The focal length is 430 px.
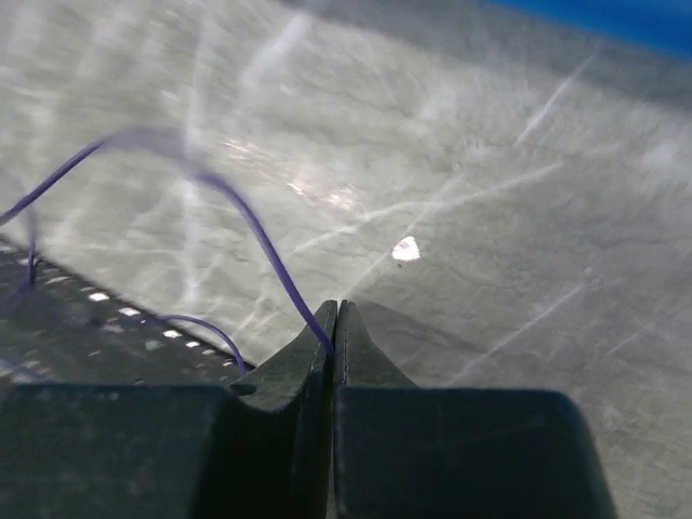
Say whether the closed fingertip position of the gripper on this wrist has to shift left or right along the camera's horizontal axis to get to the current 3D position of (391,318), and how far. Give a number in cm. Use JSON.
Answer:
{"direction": "right", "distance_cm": 1.9}

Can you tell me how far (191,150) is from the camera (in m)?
0.159

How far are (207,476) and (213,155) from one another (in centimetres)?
14.3

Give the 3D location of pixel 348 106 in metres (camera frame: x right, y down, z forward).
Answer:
(-0.002, -0.050, 0.141)

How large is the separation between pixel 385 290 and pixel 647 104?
0.098 meters

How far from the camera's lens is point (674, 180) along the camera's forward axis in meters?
0.124

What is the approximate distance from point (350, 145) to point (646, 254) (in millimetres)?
100

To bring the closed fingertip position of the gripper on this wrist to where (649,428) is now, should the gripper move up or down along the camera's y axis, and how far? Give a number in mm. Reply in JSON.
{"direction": "down", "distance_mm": 41}

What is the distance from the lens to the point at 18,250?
19.3cm

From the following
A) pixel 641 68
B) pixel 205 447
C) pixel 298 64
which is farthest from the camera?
pixel 298 64

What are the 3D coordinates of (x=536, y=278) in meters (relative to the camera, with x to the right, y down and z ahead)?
(0.061, 0.007, 0.141)

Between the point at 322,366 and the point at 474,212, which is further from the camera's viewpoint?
the point at 474,212

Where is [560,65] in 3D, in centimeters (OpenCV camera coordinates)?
(6.0, -5.6, 12.3)

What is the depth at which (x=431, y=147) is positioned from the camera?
0.138 m

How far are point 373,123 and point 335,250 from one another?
1.82 inches

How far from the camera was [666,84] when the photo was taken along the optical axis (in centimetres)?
11.8

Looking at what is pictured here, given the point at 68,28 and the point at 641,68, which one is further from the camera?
the point at 68,28

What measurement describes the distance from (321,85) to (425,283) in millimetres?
76

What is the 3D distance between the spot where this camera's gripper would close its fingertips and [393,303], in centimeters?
2.1

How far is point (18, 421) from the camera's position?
32mm

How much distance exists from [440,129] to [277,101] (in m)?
0.057

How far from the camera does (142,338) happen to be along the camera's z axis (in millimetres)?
188

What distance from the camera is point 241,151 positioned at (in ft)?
0.506

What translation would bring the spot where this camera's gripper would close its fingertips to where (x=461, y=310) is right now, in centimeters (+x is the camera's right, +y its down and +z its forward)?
(4.3, 0.0, 0.1)

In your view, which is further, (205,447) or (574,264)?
(574,264)

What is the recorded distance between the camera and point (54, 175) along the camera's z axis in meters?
0.177

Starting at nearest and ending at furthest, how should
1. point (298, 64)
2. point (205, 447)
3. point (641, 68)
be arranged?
point (205, 447) < point (641, 68) < point (298, 64)
